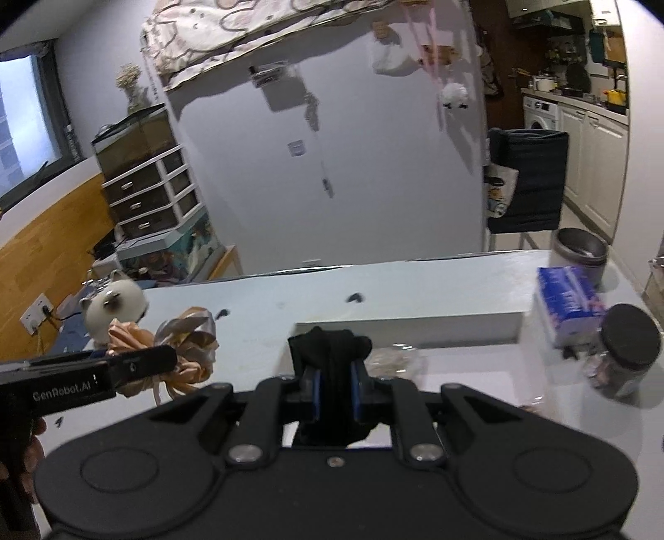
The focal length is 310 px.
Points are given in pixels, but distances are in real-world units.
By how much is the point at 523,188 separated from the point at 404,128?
56.4 centimetres

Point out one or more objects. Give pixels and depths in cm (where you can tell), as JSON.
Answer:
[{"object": "grey bin", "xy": [579, 254]}, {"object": "clear packet", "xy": [396, 359]}, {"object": "white tray", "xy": [415, 328], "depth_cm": 40.5}, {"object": "blue-and-white tissue pack", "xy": [567, 303], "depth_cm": 33.4}, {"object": "dark-lidded jar", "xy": [623, 353]}]

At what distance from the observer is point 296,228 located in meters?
1.29

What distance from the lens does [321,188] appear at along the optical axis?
1.16 m

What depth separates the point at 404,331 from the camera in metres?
0.41

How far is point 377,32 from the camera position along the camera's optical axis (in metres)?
0.75

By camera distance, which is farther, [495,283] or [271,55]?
[271,55]

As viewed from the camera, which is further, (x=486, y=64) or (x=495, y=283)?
(x=486, y=64)

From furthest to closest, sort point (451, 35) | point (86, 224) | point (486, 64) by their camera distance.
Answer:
point (486, 64) → point (86, 224) → point (451, 35)

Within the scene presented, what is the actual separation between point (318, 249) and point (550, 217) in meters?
1.09

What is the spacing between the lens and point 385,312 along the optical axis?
492 millimetres

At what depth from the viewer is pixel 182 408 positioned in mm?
74

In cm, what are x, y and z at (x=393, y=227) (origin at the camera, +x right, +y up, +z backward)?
(22.2, 24.8, -122.3)

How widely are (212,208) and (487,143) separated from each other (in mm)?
1199

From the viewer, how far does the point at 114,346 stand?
0.17 metres

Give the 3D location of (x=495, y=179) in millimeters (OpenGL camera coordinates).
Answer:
(635, 440, -1078)

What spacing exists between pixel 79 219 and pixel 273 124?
1.03 metres

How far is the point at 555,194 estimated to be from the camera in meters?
1.06
